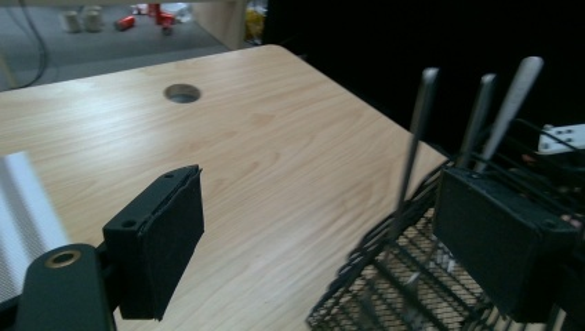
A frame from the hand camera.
What is the true 3D distance from point (387, 196) to point (331, 273)?
Answer:
I'd say 130 millimeters.
Depth of point (148, 29) from the viewer?
Answer:
Maybe 2020 millimeters.
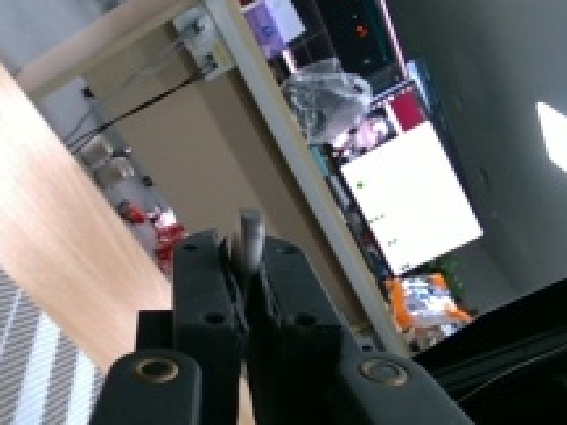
What is the true 3D distance from point (221, 51) to point (544, 371)?
Answer:
I'd say 1110 millimeters.
Depth of point (544, 371) from the viewer?
Answer:
Maybe 1480 millimeters.
